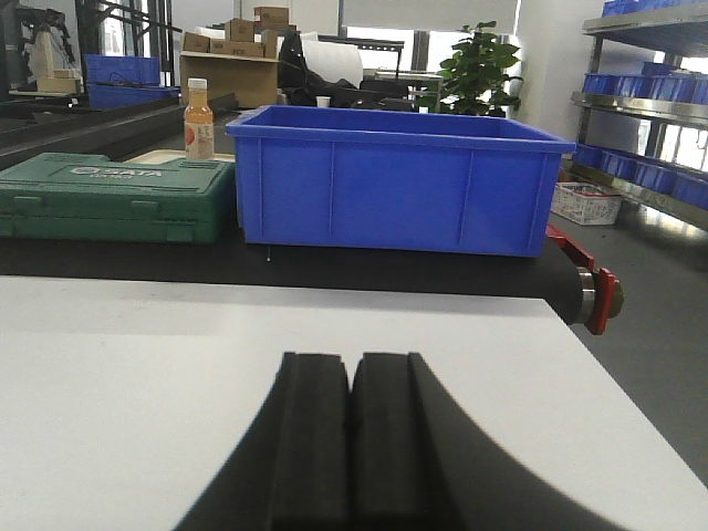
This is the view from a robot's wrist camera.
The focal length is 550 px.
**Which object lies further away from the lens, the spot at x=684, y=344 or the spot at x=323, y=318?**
the spot at x=684, y=344

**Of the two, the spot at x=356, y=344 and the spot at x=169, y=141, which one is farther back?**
the spot at x=169, y=141

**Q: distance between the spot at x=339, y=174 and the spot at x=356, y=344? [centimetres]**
25.6 cm

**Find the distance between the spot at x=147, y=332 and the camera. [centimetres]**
61.9 cm

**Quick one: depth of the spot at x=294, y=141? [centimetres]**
74.1 cm

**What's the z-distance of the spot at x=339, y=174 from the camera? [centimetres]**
75.9 cm

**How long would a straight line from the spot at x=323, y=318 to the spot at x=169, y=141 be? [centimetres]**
116.0 cm

